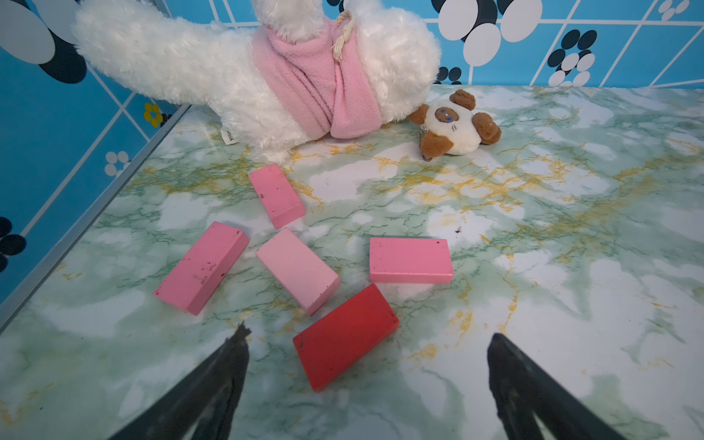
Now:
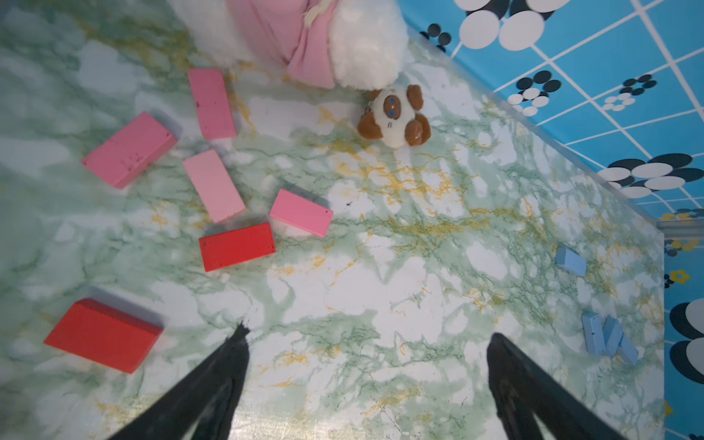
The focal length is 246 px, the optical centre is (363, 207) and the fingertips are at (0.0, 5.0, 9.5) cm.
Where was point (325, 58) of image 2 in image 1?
[364, 81]
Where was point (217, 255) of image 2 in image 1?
[321, 358]
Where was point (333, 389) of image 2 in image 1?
out of view
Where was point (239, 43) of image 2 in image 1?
[285, 117]
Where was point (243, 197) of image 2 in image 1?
[332, 268]
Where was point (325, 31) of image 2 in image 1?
[356, 55]
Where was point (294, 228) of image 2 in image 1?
[408, 286]
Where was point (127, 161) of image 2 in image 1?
[199, 274]
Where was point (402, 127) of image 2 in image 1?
[468, 123]
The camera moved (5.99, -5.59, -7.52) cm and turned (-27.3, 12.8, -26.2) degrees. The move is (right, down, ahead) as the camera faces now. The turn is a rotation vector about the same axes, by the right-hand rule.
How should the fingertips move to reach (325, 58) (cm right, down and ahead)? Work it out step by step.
Same point in image 1: (364, 81)
Lens distortion: small
Without the rotation = (364, 81) rotated by (27.3, -12.8, 26.2) degrees = (416, -121)
Shift in y = -121 - 58 = -179 px
Pixels from centre = -121 - 207 = -328 px
Depth = (focal length · move down - pixels from centre · move ahead) / shift = (246 · (-5.59) - (-328) · (-7.52)) / (-179) = (-1375.14 - 2466.56) / (-179) = -3841.7 / (-179) = 21.5 cm
Right of the camera ≈ -3.4 cm
Down from the camera ≈ -12.2 cm
From the fingertips = (right, down, depth) - fingertips = (-3.4, -12.2, 21.5) - (0.0, 5.0, 9.5) = (-3.4, -17.2, 12.0) cm
Would closing now pinch that exact spot? no
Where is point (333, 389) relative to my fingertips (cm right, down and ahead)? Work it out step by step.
Same point in image 1: out of view, so can't triangulate
Depth by eye ≈ 26.7 cm
Right of the camera ≈ -3.3 cm
Down from the camera ≈ 18.6 cm
From the fingertips = (right, down, depth) - fingertips = (-3.3, 18.6, 26.7) - (0.0, 5.0, 9.5) = (-3.3, 13.6, 17.2) cm
Would closing now pinch that exact spot? no
